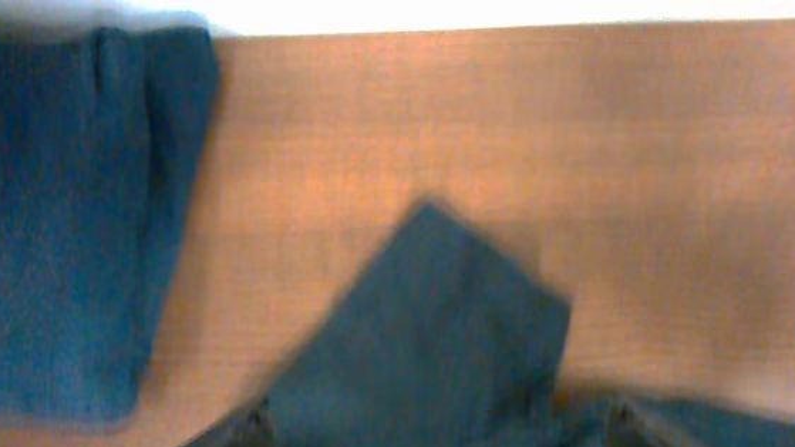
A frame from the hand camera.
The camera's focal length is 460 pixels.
how to center the jaws on the dark garment seen at x=98, y=100? left or right, up or down, how much
[inches] Use signs: + is right and up.
=> -8.4, +1.4
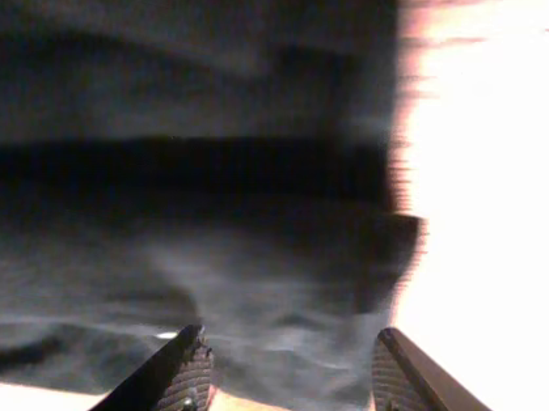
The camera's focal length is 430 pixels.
how to center the jaws on the black garment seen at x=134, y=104? left or right, up or down, how much
[inches] Positive means right and up.
=> -1.1, +2.1
